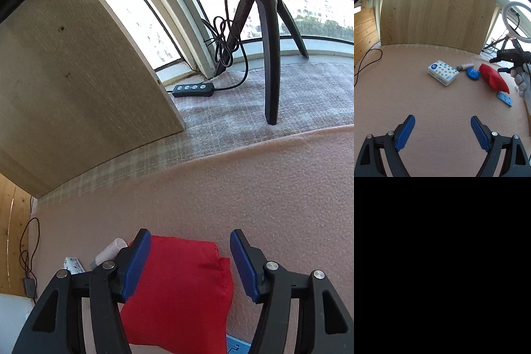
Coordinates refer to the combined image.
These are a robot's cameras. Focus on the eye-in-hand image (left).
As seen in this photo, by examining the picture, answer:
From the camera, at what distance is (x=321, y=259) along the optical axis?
92 mm

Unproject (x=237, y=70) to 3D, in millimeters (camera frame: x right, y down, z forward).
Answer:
(91, -171, 215)

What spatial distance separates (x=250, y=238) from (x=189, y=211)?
0.220 feet

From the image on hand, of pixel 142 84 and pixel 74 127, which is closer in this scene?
pixel 142 84

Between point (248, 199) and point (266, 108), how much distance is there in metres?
0.11

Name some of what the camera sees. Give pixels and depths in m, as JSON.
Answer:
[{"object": "red cloth pouch", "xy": [183, 294], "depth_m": 0.105}]

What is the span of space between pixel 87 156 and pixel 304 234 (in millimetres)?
317

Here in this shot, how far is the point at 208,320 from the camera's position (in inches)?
3.50

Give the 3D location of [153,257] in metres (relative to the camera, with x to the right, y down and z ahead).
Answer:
(-0.021, 0.067, 0.129)

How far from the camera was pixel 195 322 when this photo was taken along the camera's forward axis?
0.09 m

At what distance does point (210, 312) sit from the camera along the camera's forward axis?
0.09 meters

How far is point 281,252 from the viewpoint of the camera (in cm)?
11.4

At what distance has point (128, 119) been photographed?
0.659 ft

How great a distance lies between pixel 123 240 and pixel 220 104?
21.8cm

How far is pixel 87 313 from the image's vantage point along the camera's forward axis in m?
0.18

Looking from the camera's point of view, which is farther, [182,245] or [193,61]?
[193,61]

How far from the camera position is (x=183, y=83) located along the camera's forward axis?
256 millimetres

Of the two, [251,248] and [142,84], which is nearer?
[251,248]
